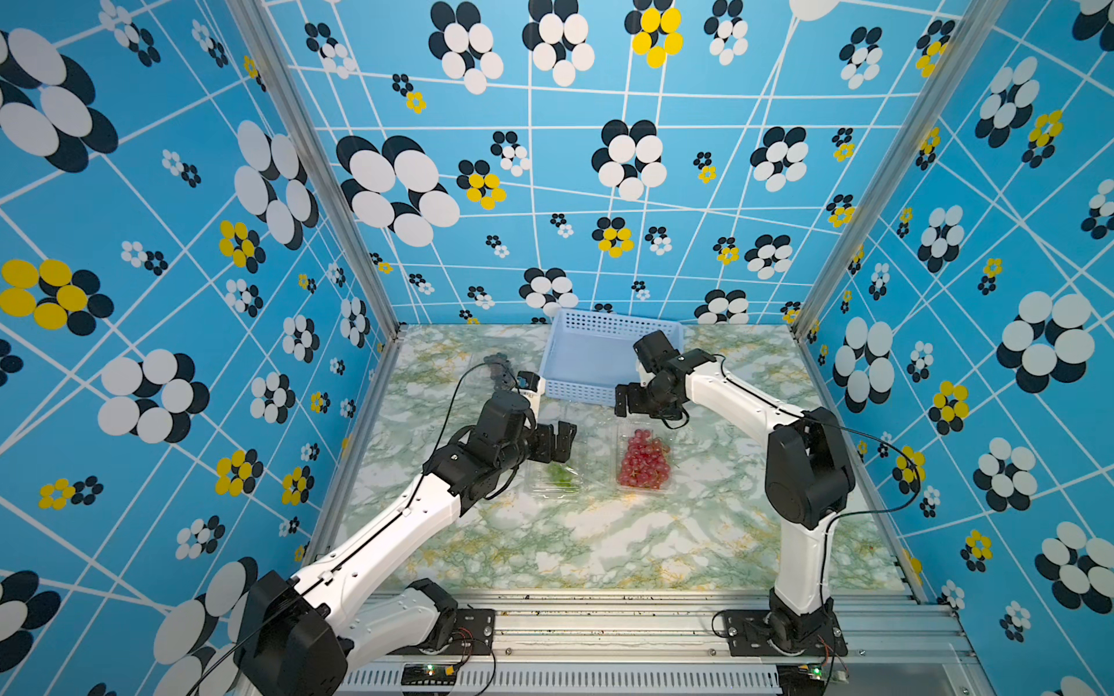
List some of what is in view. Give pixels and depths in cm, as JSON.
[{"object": "black grape bunch", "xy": [499, 368], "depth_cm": 109.4}, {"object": "aluminium base rail frame", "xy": [678, 630], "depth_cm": 76.9}]
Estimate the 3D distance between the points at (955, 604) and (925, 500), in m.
0.179
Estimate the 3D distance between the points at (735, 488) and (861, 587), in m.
0.269
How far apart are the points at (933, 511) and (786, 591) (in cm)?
41.3
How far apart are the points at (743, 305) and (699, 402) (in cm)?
64.1
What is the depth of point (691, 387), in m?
0.676
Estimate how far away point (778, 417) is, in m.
0.552
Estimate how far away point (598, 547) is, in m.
0.852
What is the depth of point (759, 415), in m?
0.566
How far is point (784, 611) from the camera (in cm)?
65.8
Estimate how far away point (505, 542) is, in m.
0.857
